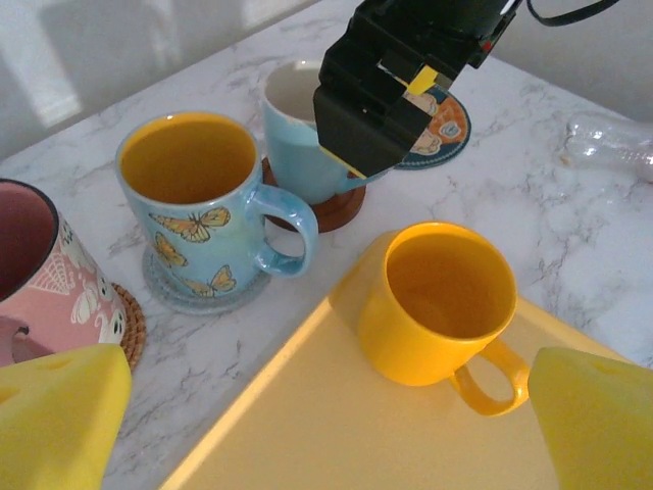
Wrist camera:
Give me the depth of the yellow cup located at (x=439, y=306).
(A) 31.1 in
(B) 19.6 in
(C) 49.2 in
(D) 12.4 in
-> D
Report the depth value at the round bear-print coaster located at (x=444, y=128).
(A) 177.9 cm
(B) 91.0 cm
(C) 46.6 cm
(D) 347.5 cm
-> C
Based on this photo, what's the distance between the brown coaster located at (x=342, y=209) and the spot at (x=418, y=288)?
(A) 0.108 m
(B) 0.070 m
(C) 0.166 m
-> A
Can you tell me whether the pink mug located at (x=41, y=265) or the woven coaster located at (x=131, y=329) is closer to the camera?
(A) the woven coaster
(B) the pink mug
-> B
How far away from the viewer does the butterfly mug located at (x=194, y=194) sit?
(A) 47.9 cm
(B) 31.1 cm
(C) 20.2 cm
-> B
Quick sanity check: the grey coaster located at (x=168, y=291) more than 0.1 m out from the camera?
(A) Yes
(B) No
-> A
